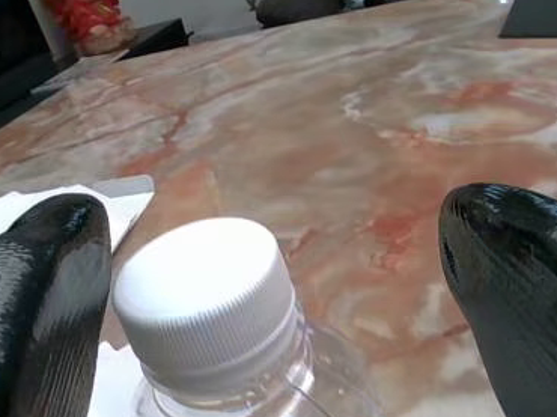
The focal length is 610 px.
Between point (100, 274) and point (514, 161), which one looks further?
point (514, 161)

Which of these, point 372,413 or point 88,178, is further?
point 88,178

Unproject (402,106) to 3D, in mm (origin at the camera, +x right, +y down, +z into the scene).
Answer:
(94, -78, 496)

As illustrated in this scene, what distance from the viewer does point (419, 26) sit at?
0.680 meters

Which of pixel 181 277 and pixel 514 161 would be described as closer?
pixel 181 277

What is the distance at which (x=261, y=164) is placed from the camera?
0.467 metres

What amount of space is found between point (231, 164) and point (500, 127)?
0.193m

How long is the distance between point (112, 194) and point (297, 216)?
171mm

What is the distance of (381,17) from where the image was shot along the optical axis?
0.754m

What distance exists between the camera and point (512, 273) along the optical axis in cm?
8.0

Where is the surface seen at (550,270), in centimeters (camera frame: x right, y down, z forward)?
(3.1, 0.7, 7.3)

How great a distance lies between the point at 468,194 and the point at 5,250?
0.067 meters

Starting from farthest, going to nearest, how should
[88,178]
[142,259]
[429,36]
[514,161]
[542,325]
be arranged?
[429,36]
[88,178]
[514,161]
[142,259]
[542,325]

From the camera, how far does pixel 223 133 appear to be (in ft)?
1.818

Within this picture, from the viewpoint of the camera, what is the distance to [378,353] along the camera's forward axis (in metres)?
0.262

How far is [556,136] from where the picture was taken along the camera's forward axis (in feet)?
1.288

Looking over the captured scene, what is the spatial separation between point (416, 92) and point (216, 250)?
1.455 ft

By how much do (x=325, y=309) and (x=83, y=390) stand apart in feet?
0.722

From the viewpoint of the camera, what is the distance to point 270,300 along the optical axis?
0.089m

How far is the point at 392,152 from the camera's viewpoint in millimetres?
429

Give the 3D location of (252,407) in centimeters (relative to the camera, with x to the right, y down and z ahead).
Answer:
(-0.5, 3.4, 10.1)

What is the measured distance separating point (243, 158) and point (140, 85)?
374 mm

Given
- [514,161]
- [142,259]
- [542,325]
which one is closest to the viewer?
[542,325]
